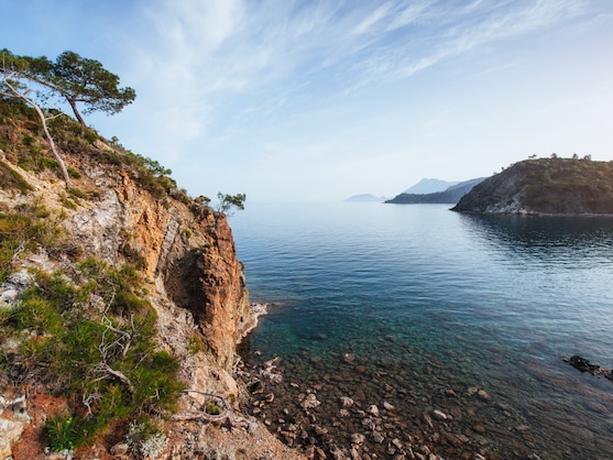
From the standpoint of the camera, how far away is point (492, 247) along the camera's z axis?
238 feet

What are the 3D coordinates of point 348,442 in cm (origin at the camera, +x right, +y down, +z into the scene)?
(239, 1219, 1627)

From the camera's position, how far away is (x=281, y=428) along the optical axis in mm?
17392

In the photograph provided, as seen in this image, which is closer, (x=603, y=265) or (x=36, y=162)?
(x=36, y=162)

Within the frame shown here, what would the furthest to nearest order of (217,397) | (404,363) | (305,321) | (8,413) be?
(305,321), (404,363), (217,397), (8,413)

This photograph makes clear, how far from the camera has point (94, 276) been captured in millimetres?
14429

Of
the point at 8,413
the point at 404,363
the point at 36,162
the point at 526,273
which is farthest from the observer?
the point at 526,273

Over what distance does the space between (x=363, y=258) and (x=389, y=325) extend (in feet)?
110

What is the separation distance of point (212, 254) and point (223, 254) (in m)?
2.98

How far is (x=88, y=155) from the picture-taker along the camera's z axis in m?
22.5

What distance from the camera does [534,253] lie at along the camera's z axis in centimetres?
6488

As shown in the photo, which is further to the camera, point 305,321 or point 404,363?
point 305,321

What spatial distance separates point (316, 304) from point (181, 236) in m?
21.4

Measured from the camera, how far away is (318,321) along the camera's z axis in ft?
110

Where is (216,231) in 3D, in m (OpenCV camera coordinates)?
(-8.60, 0.18, 27.22)

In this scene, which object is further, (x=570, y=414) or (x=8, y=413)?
(x=570, y=414)

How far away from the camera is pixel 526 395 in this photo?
20.4 metres

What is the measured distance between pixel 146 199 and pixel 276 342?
59.8 feet

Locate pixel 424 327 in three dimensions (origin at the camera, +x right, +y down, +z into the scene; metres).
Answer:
(12.96, 10.74, 31.28)

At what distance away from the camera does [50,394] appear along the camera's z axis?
9.97 metres

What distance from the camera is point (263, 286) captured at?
47.0m

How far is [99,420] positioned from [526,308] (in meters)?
43.2

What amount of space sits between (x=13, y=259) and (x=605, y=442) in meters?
32.1
